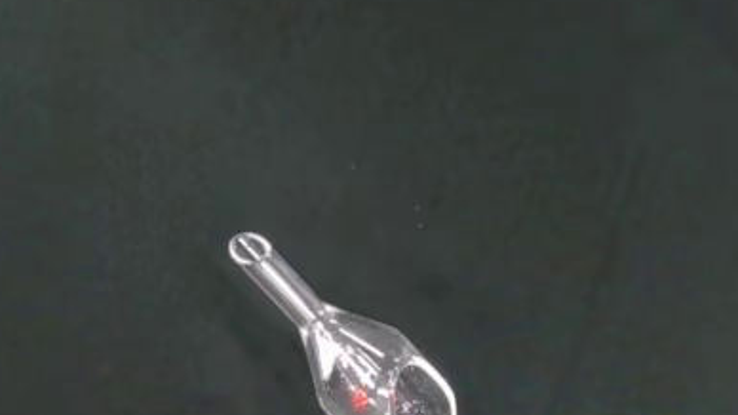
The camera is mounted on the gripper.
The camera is 32 cm above the table.
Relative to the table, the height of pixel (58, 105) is 0 cm.
